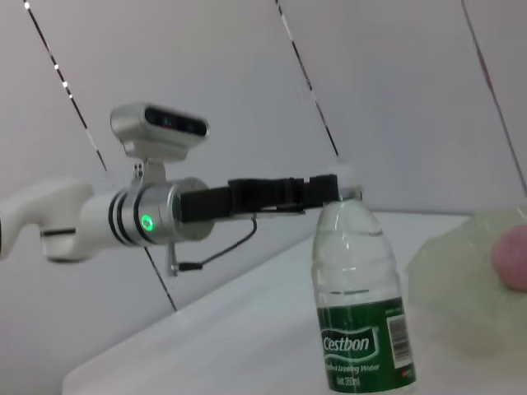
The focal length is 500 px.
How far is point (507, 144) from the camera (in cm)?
61.5
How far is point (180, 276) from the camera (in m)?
0.89
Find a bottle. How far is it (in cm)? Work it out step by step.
Pixel: (356, 277)
Endpoints: (316, 303), (399, 289)
Size in pixels = √((399 − 316)² + (303 − 289)²) = 84 px
Real size ≈ 6.1 cm
Depth = focal length × real size ÷ size in pixels = 500 × 6.1 ÷ 84 = 36.3 cm
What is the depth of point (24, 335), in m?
0.80
